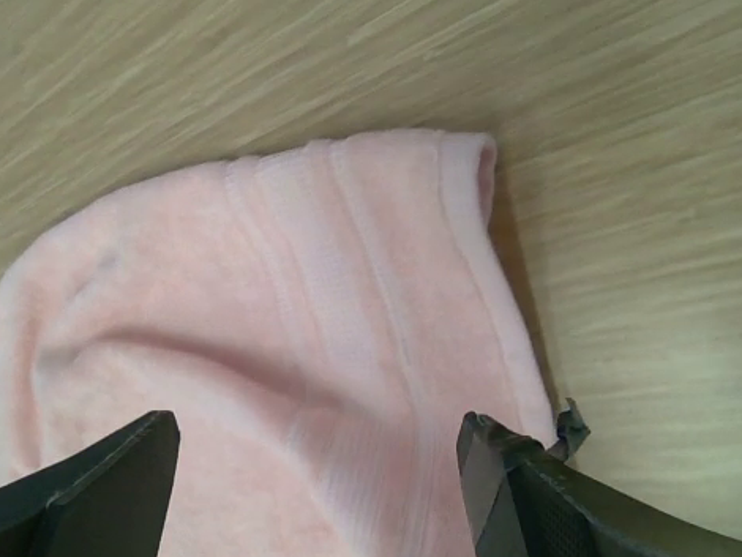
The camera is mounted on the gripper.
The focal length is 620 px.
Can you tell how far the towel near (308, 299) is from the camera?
317 mm
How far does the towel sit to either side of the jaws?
left: 7 mm
